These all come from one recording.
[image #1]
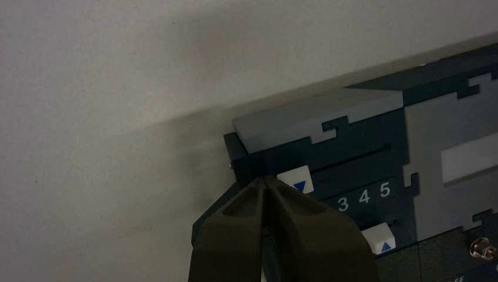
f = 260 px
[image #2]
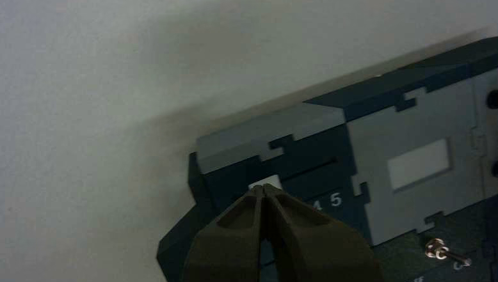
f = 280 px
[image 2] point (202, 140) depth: 22.3 centimeters
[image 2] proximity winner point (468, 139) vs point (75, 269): point (468, 139)
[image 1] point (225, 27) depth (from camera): 20.7 centimeters
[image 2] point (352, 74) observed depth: 26.9 centimeters
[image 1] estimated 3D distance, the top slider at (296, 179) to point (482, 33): 25.8 centimeters
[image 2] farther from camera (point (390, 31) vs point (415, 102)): point (390, 31)
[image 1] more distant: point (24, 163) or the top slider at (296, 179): point (24, 163)
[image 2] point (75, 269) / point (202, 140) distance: 17.6 centimeters
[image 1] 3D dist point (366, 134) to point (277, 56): 10.6 centimeters
